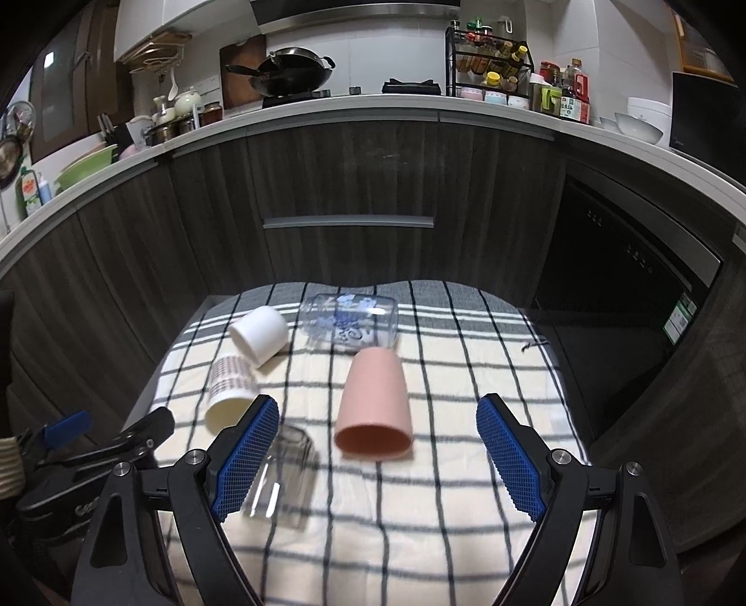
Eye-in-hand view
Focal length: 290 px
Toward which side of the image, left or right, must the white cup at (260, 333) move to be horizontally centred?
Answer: Right
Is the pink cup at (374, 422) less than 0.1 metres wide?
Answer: Yes
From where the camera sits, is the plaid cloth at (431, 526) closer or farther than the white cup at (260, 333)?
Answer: Closer
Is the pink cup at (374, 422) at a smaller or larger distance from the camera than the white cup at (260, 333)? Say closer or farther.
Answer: Closer
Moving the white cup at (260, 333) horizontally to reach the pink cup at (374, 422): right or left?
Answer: Right
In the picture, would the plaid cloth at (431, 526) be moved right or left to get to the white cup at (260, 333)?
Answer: Left
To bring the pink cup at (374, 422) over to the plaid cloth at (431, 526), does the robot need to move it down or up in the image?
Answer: Down
